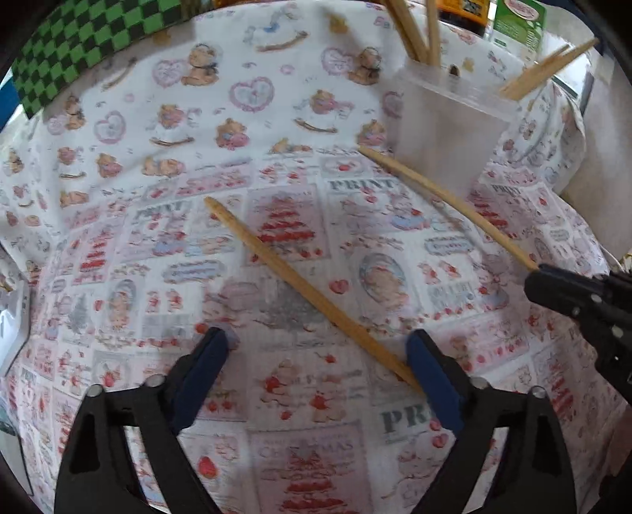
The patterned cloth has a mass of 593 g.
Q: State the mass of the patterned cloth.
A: 593 g
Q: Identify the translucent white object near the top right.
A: It is a plastic cup with wooden sticks standing in it.
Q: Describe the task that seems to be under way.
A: The grippers seem to be picking up wooden sticks, perhaps to put them in a container.
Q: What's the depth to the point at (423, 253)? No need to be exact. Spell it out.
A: One hundred forty-eight millimetres
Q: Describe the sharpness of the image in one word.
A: Soft
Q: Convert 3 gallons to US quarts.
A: 3 US gallons is equal to 12 US quarts.
